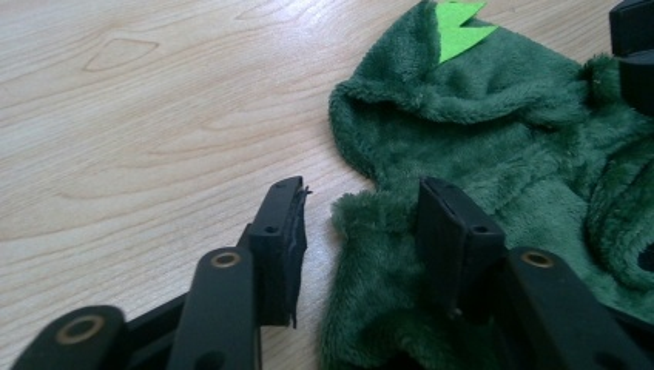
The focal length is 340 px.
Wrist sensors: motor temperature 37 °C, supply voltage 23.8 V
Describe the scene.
A soft, dark green piece of fabric lies bunched up on a light wood-grain surface, with a bright green jagged piece near its top. Two black gripper fingers reach in from the bottom of the view, one over the bare surface and one over the fabric. Another dark object is partly visible at the upper right.
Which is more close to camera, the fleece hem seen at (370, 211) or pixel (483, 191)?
the fleece hem seen at (370, 211)
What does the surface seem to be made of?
It looks like light wood or a wood-grain laminate.
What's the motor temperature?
The motor temperature is 37 °C.
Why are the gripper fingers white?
They're black, not white.
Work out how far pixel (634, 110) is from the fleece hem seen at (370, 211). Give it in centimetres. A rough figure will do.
11 centimeters
